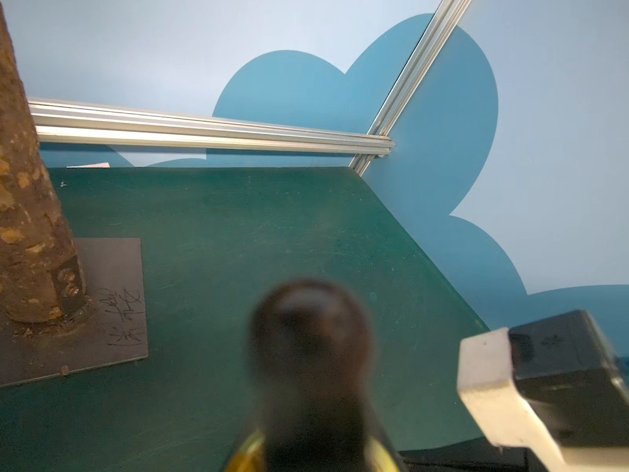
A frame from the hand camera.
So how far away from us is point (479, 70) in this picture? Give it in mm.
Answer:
About 516 millimetres.
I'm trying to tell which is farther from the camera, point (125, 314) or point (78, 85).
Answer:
Point (78, 85).
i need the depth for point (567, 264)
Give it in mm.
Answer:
About 462 millimetres.
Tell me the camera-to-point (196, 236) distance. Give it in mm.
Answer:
About 350 millimetres.
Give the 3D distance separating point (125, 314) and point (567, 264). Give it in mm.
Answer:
About 658 millimetres.
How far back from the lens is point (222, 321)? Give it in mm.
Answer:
About 295 millimetres.
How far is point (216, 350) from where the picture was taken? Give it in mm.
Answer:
About 273 millimetres.
